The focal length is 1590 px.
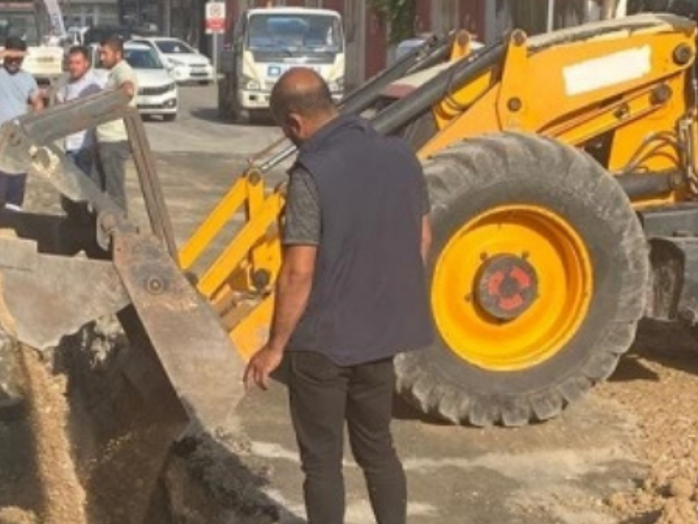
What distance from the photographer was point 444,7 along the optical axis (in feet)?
112

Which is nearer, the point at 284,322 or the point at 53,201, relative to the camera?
the point at 284,322

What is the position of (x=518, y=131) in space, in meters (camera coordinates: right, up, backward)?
(0.68, 0.53, -6.69)

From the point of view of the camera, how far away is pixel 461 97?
6.90m

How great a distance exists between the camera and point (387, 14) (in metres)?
37.7

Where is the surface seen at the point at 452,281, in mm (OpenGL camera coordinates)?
(411, -78, -6587)

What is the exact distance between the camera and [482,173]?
21.1 ft

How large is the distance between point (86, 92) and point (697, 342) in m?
4.74

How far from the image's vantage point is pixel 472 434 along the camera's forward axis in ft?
21.7

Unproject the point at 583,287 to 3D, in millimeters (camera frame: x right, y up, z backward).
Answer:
(936, -103, -6683)

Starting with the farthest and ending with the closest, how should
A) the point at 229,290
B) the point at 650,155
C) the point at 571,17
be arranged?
the point at 571,17, the point at 650,155, the point at 229,290

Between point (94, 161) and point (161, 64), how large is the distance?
18040 millimetres

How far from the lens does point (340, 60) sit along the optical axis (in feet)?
87.8

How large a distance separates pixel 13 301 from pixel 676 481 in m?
2.49

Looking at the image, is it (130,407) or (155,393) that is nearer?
(155,393)

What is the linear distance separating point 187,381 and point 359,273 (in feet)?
3.14

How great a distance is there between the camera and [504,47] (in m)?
6.88

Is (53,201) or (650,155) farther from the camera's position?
(53,201)

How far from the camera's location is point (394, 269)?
481 cm

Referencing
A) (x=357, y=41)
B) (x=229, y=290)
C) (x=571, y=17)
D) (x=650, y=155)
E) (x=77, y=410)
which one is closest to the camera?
(x=229, y=290)

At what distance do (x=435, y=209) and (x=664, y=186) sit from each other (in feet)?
4.44

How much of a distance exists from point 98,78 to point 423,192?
7.02 metres

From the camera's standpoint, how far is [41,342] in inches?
211
